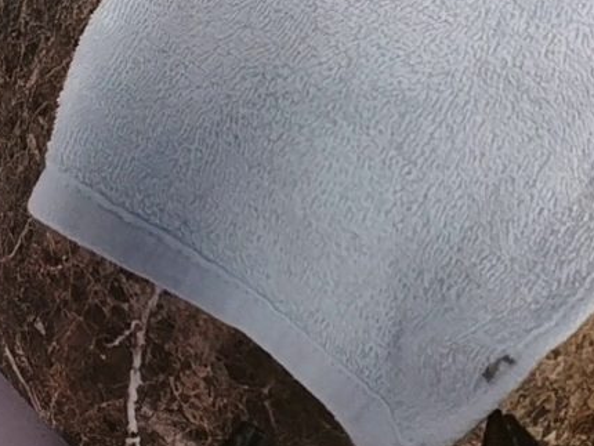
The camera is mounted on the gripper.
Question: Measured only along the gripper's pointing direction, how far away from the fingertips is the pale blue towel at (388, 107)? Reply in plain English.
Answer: The gripper's remaining advance to be level with the pale blue towel at (388, 107) is 2.0 inches.

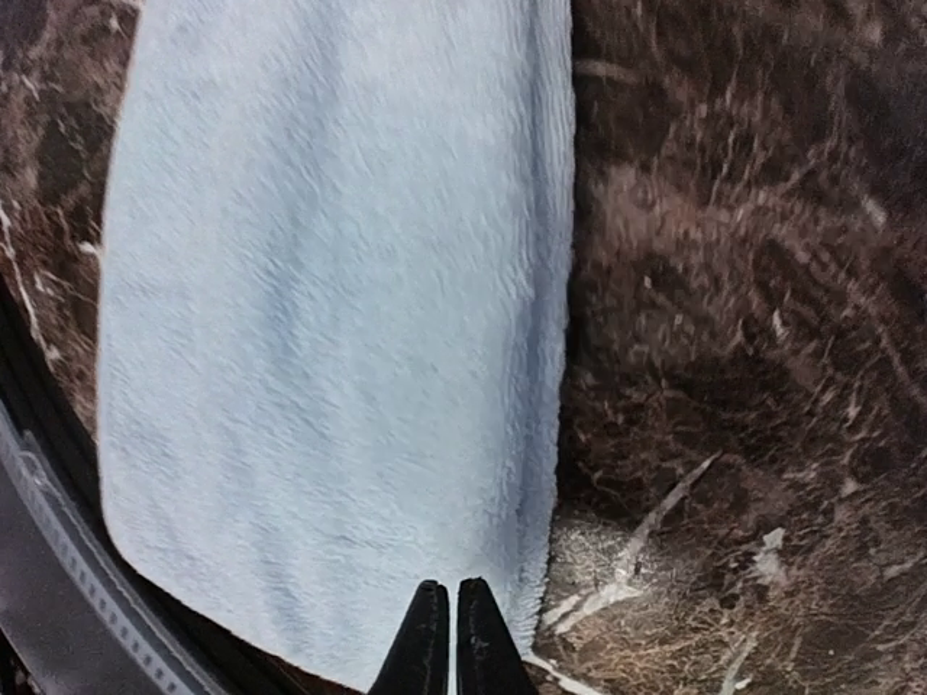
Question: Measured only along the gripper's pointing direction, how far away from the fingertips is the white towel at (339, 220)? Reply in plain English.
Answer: The gripper's remaining advance to be level with the white towel at (339, 220) is 2.6 inches.

